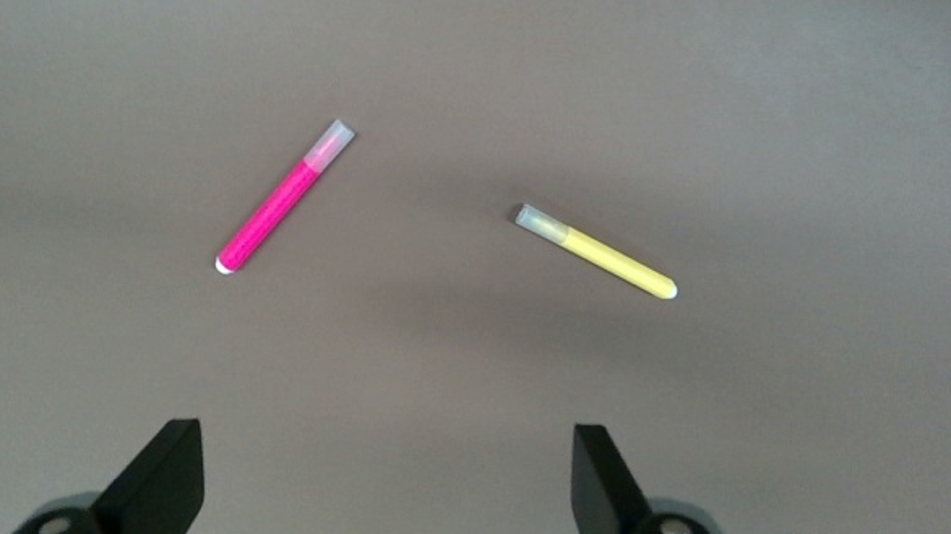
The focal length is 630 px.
To stop the magenta pen @ 331,142 from being pushed sideways into the yellow pen @ 531,218, which side of the magenta pen @ 331,142 should a stopper go on, left or right, as the camera sees it? Answer: right
If a tool sweeps the yellow pen @ 531,218 leftward in the camera image, does the yellow pen @ 531,218 get closer to the magenta pen @ 331,142? Answer: yes
